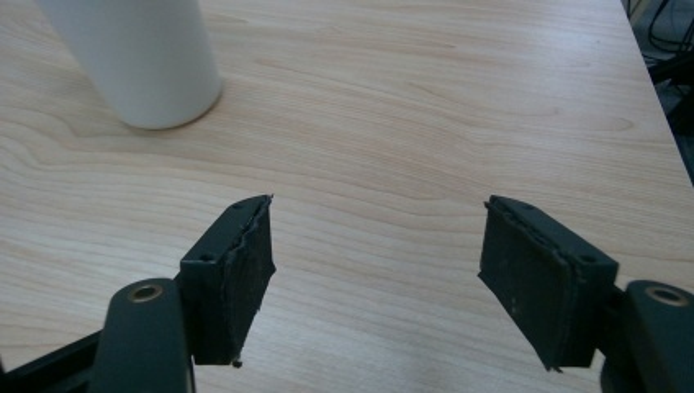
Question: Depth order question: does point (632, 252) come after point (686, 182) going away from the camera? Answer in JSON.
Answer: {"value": false}

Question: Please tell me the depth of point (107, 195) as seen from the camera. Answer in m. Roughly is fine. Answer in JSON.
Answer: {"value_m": 0.19}

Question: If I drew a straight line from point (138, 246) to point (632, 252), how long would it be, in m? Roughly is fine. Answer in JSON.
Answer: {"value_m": 0.23}

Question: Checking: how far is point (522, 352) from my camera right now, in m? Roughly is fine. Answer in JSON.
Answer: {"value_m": 0.14}

